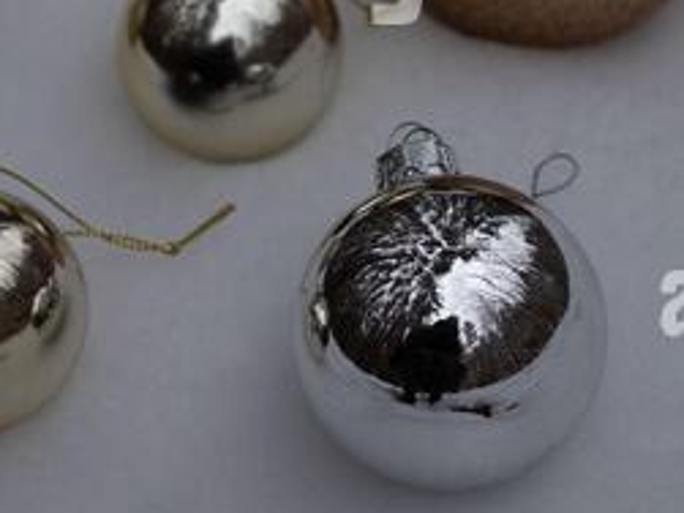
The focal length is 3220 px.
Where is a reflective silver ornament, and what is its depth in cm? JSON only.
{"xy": [448, 326], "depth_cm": 58.9}
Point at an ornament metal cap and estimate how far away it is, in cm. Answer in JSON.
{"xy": [412, 156], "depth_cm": 63.0}
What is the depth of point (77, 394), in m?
0.631
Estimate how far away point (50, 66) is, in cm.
69.4
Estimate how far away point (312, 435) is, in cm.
62.3
